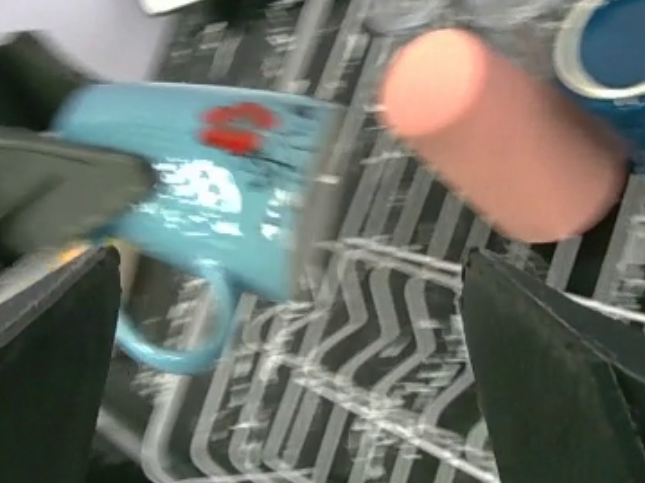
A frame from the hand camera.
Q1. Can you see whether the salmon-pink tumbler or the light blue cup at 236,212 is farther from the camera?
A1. salmon-pink tumbler

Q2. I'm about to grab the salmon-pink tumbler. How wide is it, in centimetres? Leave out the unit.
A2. 7.1

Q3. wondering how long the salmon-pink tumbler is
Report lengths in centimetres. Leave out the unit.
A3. 14.8

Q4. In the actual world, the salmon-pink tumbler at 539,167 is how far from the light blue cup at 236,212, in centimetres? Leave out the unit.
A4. 18.8

